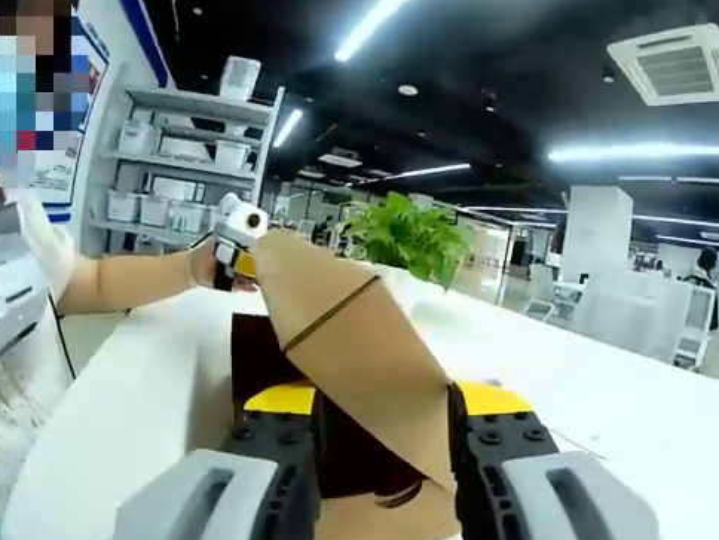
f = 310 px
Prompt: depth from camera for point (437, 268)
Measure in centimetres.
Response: 81.9 cm

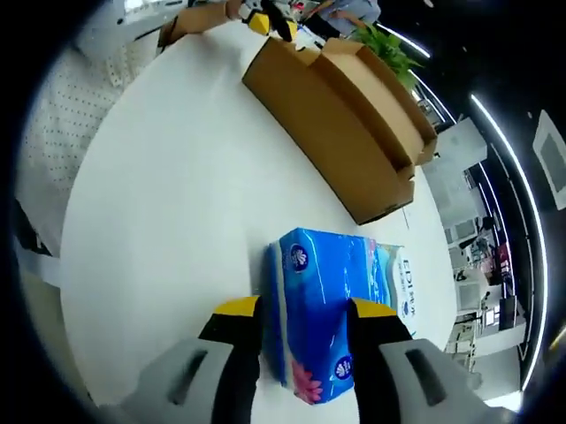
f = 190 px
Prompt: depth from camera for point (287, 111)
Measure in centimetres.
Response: 22.6 cm

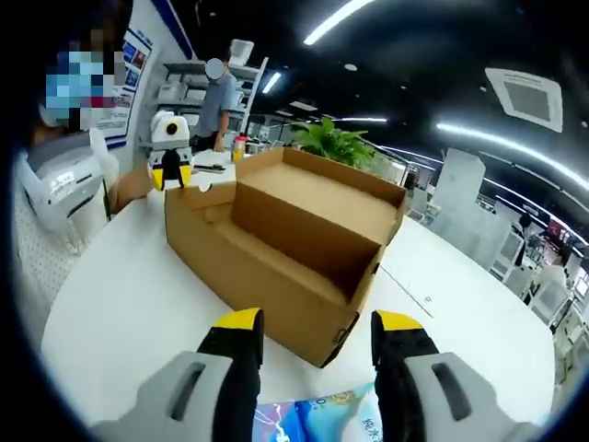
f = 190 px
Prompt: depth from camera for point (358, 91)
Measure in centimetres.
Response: 332.9 cm

